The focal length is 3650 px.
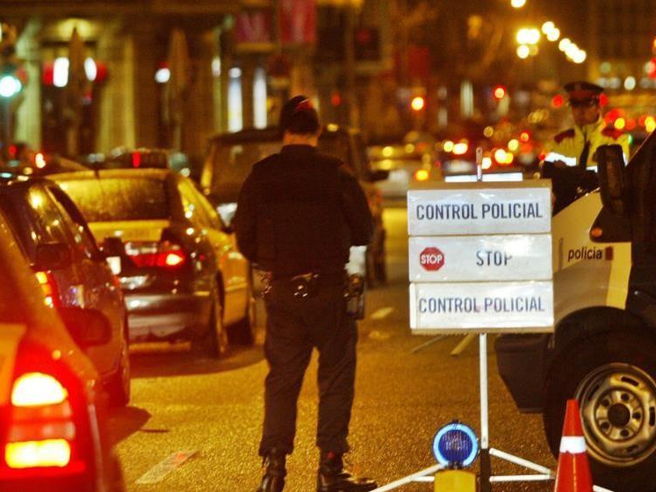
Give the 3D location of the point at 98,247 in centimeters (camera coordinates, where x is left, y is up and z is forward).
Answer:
(152, -1, 2422)

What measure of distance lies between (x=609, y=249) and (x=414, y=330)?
123 cm

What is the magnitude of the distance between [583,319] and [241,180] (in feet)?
67.3

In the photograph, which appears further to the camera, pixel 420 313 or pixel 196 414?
pixel 196 414

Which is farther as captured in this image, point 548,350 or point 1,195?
point 1,195

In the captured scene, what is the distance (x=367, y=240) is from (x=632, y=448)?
160cm

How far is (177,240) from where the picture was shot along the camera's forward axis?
2806 centimetres

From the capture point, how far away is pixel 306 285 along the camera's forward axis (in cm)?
1661

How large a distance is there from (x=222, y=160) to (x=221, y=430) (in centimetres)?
1670

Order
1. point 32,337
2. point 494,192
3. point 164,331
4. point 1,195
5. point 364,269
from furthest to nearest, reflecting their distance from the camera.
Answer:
point 364,269 → point 164,331 → point 1,195 → point 494,192 → point 32,337

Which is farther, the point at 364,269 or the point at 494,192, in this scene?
the point at 364,269

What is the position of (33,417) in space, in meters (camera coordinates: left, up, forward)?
(0.82, -0.48, 10.20)

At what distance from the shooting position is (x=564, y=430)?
606 inches

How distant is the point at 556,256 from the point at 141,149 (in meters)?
19.3

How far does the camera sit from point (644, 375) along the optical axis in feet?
54.2

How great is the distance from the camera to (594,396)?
16823 millimetres

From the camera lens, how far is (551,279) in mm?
15762

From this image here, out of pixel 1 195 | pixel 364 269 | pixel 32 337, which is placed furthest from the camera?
pixel 364 269

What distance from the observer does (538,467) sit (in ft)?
53.8

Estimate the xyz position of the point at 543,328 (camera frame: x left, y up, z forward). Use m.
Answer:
(-0.93, -0.36, 15.81)

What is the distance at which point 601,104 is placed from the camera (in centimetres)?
2695

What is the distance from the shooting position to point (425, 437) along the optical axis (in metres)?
20.5

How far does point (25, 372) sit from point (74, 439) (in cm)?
26
